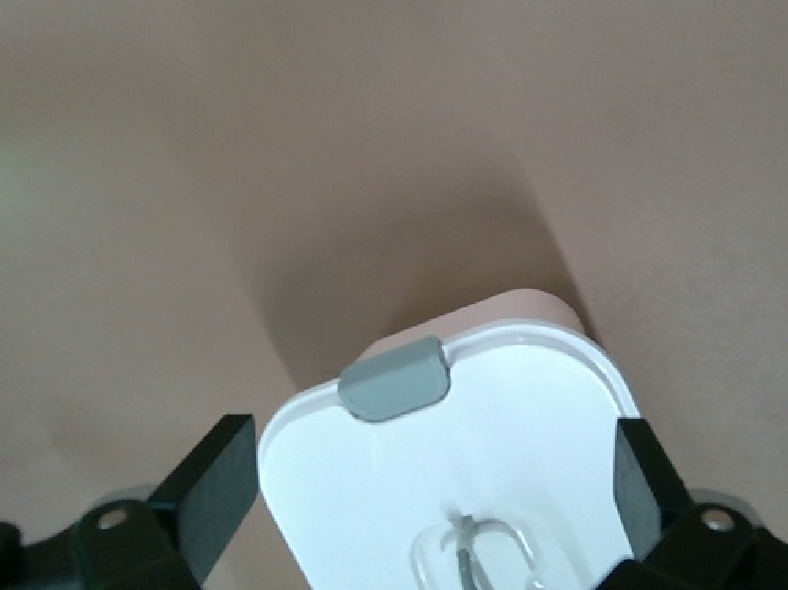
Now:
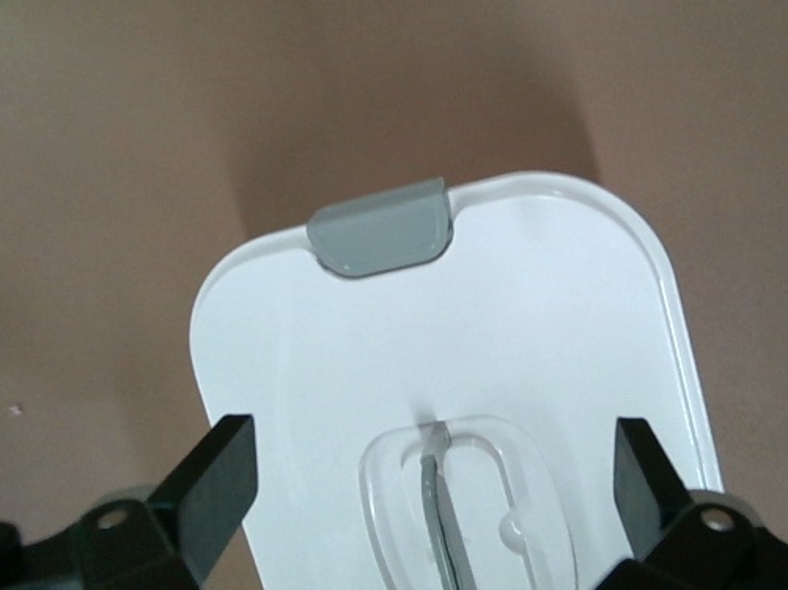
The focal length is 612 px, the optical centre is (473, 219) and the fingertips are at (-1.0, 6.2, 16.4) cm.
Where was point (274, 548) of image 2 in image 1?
out of view
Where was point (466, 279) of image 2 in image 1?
[466, 410]
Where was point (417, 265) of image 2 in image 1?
[428, 405]
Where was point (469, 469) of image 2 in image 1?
[494, 548]
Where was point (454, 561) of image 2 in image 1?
out of view
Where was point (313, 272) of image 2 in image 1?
[348, 422]
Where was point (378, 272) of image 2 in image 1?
[398, 415]
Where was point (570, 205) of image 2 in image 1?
[534, 348]
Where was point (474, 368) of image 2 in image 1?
[485, 474]
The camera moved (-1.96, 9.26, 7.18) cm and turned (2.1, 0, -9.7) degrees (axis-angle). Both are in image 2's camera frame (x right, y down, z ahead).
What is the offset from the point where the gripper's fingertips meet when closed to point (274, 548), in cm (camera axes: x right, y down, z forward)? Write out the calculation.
Match in image 1: out of view, so can't triangulate
Estimated depth ≈ 31.2 cm
Right of the camera ≈ -10.3 cm
Down from the camera ≈ 17.0 cm
From the fingertips = (right, down, depth) - fingertips = (-10.3, 17.0, 31.2) - (-1.0, 6.2, 16.4) = (-9.3, 10.8, 14.8) cm
Is that point where the fingertips would close? no
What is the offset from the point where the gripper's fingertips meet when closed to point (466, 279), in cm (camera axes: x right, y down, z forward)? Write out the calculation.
Match in image 1: (466, 410)
Lens distortion: small
Without the rotation = (466, 410) rotated by (-2.1, 0, 9.7) degrees = (432, 431)
Disparity in y = 431 - 279 = 152 px
Pixels from centre = 431 - 219 = 212 px
Depth = (focal length × move down - pixels from centre × move ahead) / disparity = (612 × 9.26 - 212 × 7.18) / 152 = (5667.12 - 1522.16) / 152 = 4144.96 / 152 = 27.3 cm
Right of the camera = (x - centre x) × depth / focal length = (466 - 473) × 27.3 / 612 = -0.3 cm
Down from the camera = (y - centre y) × depth / focal length = (279 - 219) × 27.3 / 612 = 2.7 cm
From the fingertips = (right, down, depth) - fingertips = (-0.3, 2.7, 27.3) - (-1.0, 6.2, 16.4) = (0.7, -3.5, 10.9) cm
Is that point where the fingertips would close? no
